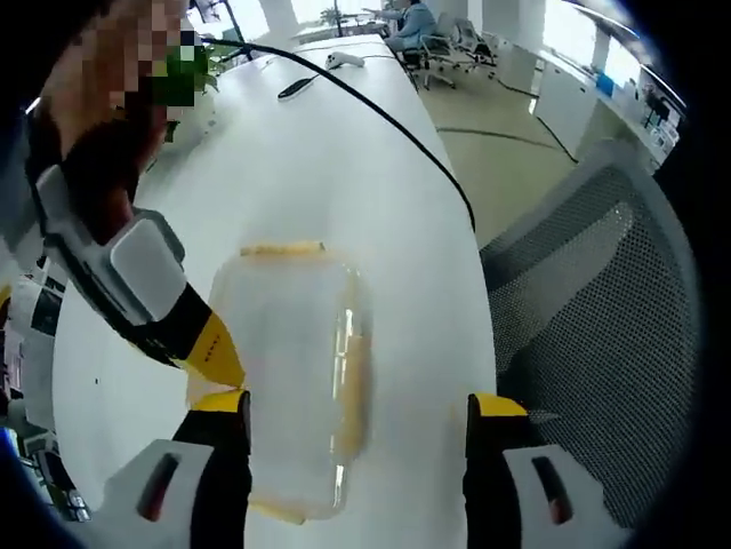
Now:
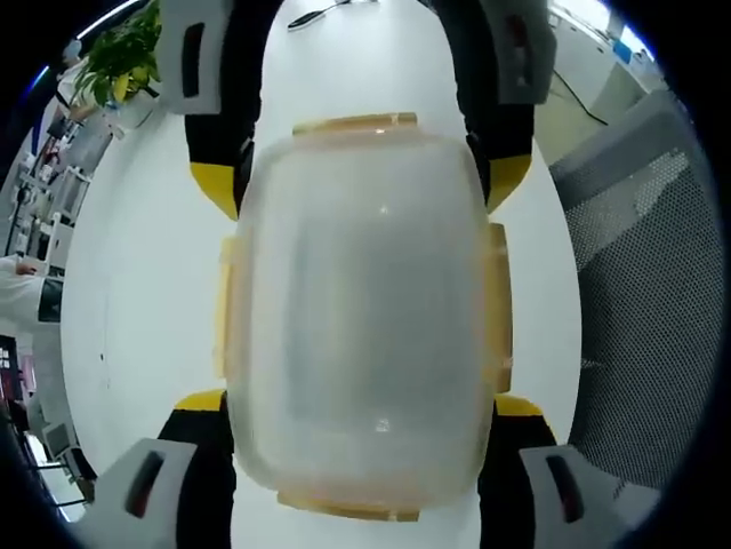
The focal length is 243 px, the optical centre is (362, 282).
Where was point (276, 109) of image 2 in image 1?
[253, 196]
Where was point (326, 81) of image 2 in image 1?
[294, 172]
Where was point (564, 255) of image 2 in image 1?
[479, 335]
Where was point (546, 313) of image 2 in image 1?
[452, 387]
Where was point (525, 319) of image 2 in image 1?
[430, 392]
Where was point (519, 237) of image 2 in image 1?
[430, 323]
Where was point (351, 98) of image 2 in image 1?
[310, 193]
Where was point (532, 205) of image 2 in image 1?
[450, 292]
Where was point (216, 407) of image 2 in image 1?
on the gripper
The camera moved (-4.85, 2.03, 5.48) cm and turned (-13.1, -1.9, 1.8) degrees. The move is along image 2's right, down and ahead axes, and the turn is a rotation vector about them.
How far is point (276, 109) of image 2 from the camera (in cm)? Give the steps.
In image 1: (253, 196)
Lens distortion: too large to triangulate
Estimated depth ~ 21.3 cm
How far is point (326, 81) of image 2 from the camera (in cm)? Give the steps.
In image 1: (294, 172)
Lens distortion: too large to triangulate
Estimated depth ~ 21.1 cm
